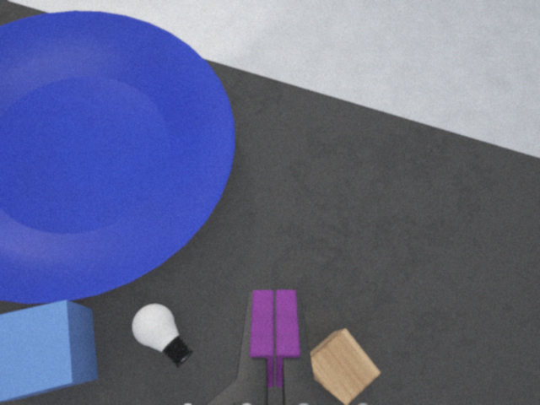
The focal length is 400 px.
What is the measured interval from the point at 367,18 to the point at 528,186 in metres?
1.111

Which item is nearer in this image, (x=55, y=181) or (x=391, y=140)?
(x=55, y=181)

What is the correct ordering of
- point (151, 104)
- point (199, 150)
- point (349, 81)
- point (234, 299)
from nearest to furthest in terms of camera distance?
1. point (234, 299)
2. point (199, 150)
3. point (151, 104)
4. point (349, 81)

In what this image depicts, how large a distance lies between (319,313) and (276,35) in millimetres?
1108

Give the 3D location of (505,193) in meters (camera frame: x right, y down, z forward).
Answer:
(0.193, -0.007, 0.327)

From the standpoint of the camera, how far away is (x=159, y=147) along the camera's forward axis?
31.0 cm

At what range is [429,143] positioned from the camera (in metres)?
0.338

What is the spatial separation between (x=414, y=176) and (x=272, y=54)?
96.8 centimetres

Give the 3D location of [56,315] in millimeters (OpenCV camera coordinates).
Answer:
(-119, 63, 222)

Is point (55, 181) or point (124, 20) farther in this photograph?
point (124, 20)

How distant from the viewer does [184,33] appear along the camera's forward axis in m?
1.190

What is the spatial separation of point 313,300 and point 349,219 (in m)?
0.069

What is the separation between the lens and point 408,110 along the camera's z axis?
3.802 feet

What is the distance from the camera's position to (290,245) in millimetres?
294

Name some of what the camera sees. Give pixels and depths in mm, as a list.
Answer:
- plate [102, 152]: 304 mm
- cube [342, 366]: 236 mm
- bulb [160, 332]: 243 mm

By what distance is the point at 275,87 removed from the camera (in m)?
0.345

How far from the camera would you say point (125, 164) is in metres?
0.302

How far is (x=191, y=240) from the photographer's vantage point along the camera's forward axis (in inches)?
11.38
